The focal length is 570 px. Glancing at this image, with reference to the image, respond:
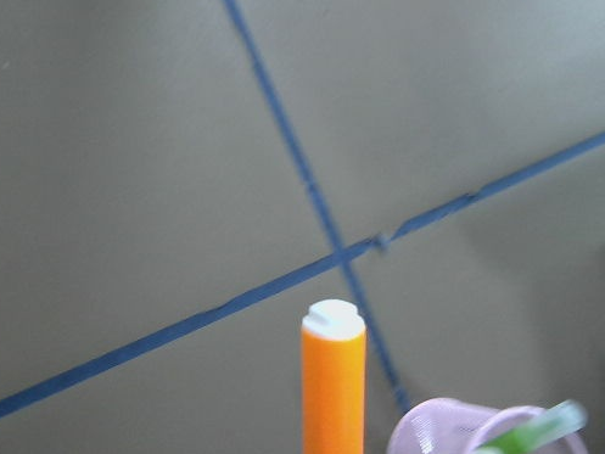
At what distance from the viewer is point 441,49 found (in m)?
0.49

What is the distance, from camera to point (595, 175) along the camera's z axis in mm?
512

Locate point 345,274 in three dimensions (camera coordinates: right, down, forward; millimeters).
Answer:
(32, 36, 427)

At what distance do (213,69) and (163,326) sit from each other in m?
0.19

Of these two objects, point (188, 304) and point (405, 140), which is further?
point (405, 140)

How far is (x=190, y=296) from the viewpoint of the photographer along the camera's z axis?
392 millimetres

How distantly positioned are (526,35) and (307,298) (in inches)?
12.76

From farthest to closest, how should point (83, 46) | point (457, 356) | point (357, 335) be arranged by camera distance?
1. point (457, 356)
2. point (83, 46)
3. point (357, 335)

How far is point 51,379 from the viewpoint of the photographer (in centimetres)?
35.8

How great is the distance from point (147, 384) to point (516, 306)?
292 mm

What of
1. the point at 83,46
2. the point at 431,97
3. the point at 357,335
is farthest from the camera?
the point at 431,97

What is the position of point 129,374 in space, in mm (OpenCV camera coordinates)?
(-113, 96, 372)

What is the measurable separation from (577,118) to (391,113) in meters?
0.19

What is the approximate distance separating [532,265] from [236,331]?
253 mm

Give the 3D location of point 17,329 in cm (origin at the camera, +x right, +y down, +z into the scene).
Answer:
(-18.0, 6.5, 35.8)

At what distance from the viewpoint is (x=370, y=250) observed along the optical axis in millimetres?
437

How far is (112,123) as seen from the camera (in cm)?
39.9

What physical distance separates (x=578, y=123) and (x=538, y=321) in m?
0.19

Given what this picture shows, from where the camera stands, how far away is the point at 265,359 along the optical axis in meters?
0.40

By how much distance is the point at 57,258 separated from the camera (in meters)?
0.37

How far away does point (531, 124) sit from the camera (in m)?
0.50

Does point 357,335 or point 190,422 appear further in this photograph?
point 190,422

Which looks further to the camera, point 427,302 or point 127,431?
point 427,302
